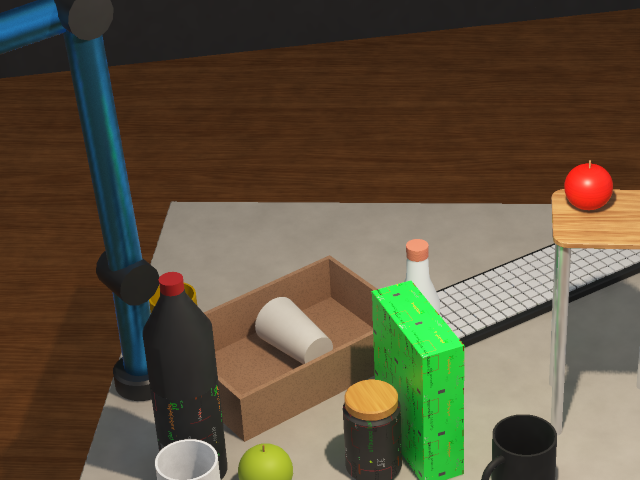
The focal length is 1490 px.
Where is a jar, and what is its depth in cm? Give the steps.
Position in the image: (372, 430)
Edges: (344, 430), (400, 429)
Span in pixels = √((400 − 344)² + (430 − 429)²) = 56 px
Real span ≈ 7.2 cm
Depth = focal length × real span ÷ span in pixels = 1490 × 7.2 ÷ 56 = 191.6 cm
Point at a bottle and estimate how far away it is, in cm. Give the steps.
Position in the image: (183, 370)
Edges: (149, 381), (216, 373)
Span in pixels = √((216 − 149)² + (381 − 373)²) = 67 px
Real span ≈ 8.4 cm
Depth = focal length × real span ÷ span in pixels = 1490 × 8.4 ÷ 67 = 186.8 cm
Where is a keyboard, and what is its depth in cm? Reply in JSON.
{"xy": [527, 289], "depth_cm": 227.5}
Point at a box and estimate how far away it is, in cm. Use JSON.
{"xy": [421, 378], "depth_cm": 185.0}
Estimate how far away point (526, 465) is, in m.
1.877
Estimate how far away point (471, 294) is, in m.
2.271
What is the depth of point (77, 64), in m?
1.838
